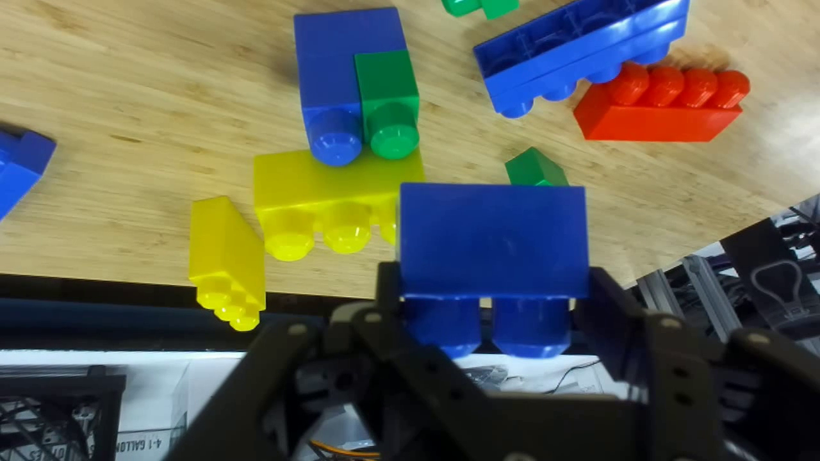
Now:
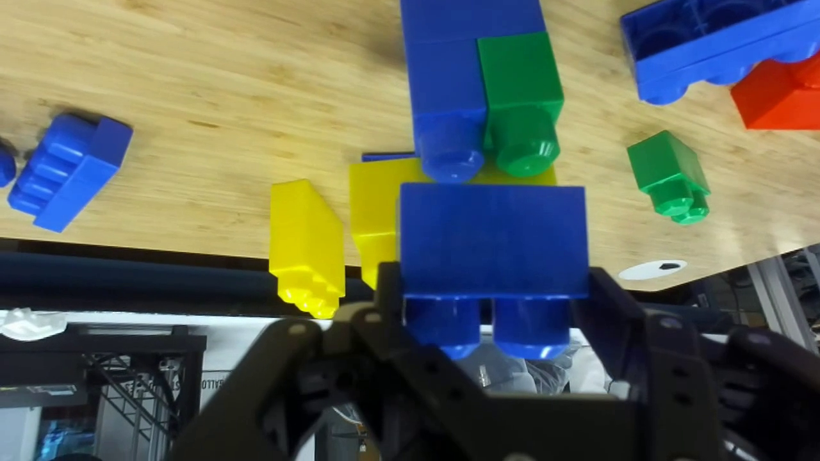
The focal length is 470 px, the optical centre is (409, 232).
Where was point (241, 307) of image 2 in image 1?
[164, 341]
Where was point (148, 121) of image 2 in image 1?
[72, 135]
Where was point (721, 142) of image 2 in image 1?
[579, 158]
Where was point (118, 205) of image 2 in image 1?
[35, 226]
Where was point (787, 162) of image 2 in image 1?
[638, 178]
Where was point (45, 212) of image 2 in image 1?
out of view
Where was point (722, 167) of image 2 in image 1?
[586, 181]
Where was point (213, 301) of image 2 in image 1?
[133, 335]
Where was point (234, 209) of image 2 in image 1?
[155, 229]
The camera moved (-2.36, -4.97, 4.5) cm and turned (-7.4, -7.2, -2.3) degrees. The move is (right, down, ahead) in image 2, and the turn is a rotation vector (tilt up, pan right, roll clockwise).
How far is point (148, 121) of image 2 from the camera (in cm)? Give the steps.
Match in image 1: (72, 135)
Lens distortion: small
Without the rotation = (72, 135) rotated by (7.4, 7.2, 2.3) degrees = (150, 68)
Shift in y = 68 - 121 = -53 px
Pixels from centre = 68 - 232 = -164 px
Depth = (focal length * move down - pixels from centre * move ahead) / shift = (470 * (-4.97) - (-164) * 4.5) / (-53) = (-2335.9 - (-738)) / (-53) = -1597.9 / (-53) = 30.1 cm
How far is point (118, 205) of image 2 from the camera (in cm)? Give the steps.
Match in image 1: (35, 226)
Lens distortion: small
Without the rotation = (35, 226) rotated by (7.4, 7.2, 2.3) degrees = (121, 155)
Shift in y = 155 - 205 = -50 px
Pixels from centre = 155 - 232 = -77 px
Depth = (focal length * move down - pixels from centre * move ahead) / shift = (470 * (-4.97) - (-77) * 4.5) / (-50) = (-2335.9 - (-346.5)) / (-50) = -1989.4 / (-50) = 39.8 cm
